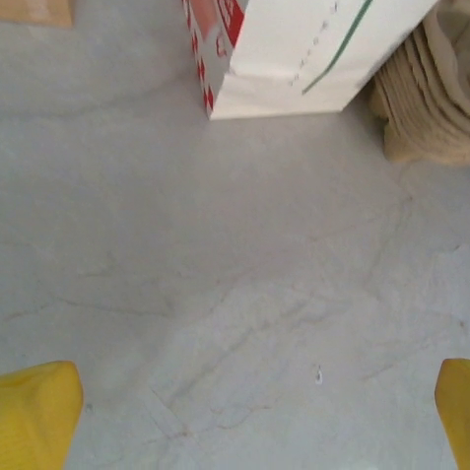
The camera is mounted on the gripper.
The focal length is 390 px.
What distance is the white paper bag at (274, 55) from the robot's fingertips?
A) 0.040 meters B) 0.112 meters C) 0.067 meters D) 0.187 meters
Answer: D
